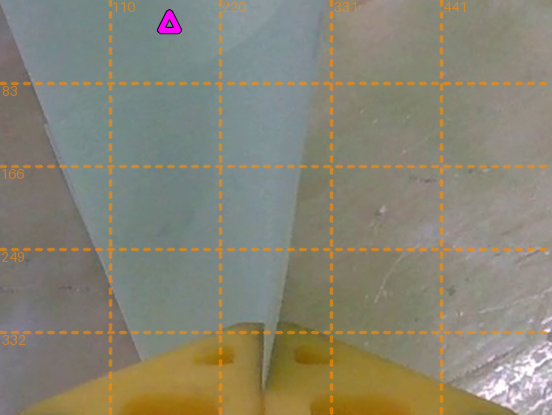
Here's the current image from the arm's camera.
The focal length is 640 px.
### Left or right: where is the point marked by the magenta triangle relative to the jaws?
left

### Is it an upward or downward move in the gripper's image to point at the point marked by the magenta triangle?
up

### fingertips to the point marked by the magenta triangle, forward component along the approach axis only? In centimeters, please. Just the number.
3.2

